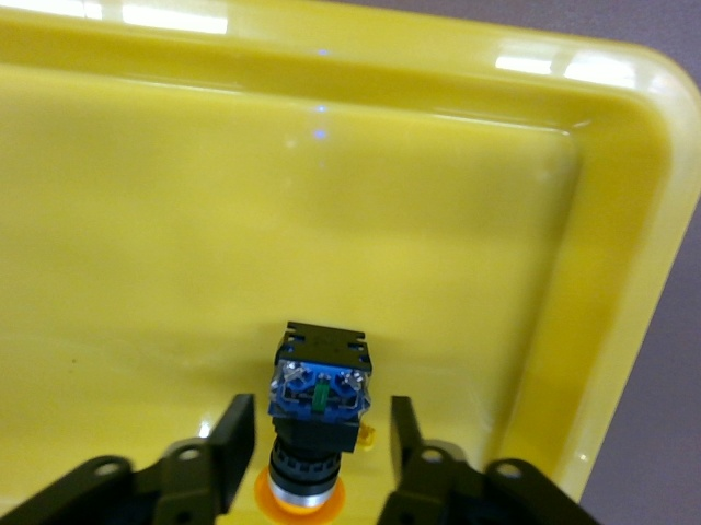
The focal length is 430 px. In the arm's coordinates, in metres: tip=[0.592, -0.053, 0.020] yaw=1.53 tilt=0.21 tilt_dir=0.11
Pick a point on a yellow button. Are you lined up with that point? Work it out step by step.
Yellow button: pixel (317, 399)
Where the gripper would land: (325, 418)
Offset right in the picture ≈ -0.003 m
Offset up in the picture ≈ 0.014 m
Picture right, in the arm's axes = (cos(yaw), sin(yaw)) = (cos(1.53), sin(1.53)) = (0.041, 0.999)
Picture up, in the arm's axes = (-sin(yaw), cos(yaw)) = (-0.999, 0.041)
Move = offset right × picture right + offset up × picture up = -0.003 × (0.041, 0.999) + 0.014 × (-0.999, 0.041) = (-0.014, -0.002) m
Target = tip + move = (0.592, -0.053) + (-0.014, -0.002) = (0.578, -0.055) m
Distance to move = √((-0.014)² + (-0.002)²) = 0.014 m
Lined up (within 0.02 m)? 0.014 < 0.02, so yes
